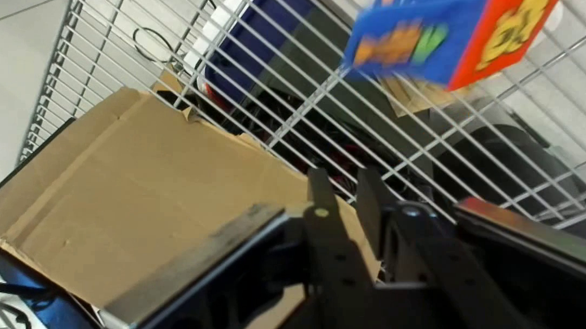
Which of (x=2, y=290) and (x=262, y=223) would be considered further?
(x=2, y=290)

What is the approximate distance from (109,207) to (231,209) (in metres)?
0.117

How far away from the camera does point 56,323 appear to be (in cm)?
33.2

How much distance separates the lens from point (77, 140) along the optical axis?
38.0 cm

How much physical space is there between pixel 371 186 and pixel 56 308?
0.316 meters

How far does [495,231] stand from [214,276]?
0.081m

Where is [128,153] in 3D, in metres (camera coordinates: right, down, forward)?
(-0.166, -0.011, 0.394)

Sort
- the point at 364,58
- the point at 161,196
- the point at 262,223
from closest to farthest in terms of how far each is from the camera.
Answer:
1. the point at 262,223
2. the point at 364,58
3. the point at 161,196

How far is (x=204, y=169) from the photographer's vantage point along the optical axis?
41.9cm

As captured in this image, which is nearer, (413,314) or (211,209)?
(413,314)

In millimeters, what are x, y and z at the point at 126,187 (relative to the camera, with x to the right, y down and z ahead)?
(-160, 22, 375)

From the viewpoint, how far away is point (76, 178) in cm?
36.0

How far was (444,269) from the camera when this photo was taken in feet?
0.309

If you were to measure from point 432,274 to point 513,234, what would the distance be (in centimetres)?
3.9

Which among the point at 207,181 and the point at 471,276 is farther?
the point at 207,181

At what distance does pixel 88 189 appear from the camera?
36.0 centimetres

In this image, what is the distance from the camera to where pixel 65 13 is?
0.420m

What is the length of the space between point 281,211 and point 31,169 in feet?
1.061

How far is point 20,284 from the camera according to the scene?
0.333 m

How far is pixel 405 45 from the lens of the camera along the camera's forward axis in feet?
0.917

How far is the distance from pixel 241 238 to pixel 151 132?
340 mm

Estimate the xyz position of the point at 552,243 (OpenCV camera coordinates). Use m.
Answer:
(0.070, 0.021, 0.111)

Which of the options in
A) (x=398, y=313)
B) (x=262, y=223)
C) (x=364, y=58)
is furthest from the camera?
(x=364, y=58)
